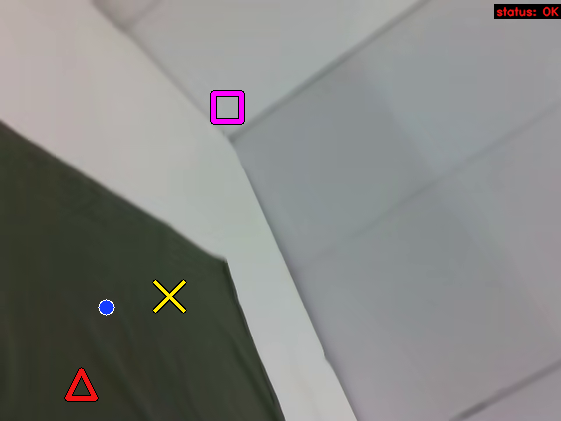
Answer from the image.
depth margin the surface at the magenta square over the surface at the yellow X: 0.679 m
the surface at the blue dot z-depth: 0.459 m
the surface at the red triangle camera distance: 0.378 m
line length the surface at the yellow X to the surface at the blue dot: 0.119 m
